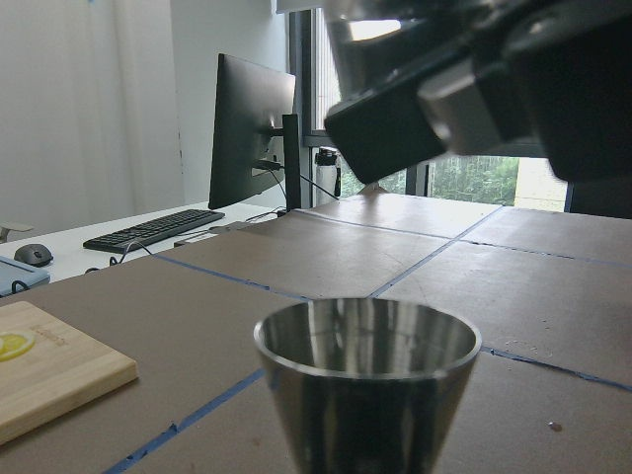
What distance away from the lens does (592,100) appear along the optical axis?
71 millimetres

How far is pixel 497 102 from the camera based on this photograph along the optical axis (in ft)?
0.307

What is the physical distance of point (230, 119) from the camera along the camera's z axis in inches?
38.37

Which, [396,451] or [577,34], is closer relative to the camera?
[577,34]

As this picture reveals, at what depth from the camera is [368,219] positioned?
105.4 cm

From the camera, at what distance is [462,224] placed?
1014 mm

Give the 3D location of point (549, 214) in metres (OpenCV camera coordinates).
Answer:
(0.560, -0.060, 1.104)

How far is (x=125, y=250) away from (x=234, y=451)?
2.988ft

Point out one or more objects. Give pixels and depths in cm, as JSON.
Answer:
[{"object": "monitor", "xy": [252, 128], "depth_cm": 108.9}]

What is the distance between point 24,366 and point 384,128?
1.419ft

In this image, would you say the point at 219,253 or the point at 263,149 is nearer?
the point at 219,253

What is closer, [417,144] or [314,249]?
[417,144]

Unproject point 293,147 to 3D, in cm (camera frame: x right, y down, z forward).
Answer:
(-5.8, -23.6, 117.6)

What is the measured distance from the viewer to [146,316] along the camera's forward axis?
557 mm

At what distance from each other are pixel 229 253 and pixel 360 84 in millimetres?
700

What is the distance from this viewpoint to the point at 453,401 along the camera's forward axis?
206mm

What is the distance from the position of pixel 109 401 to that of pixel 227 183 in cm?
68.2

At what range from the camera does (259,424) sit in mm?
365
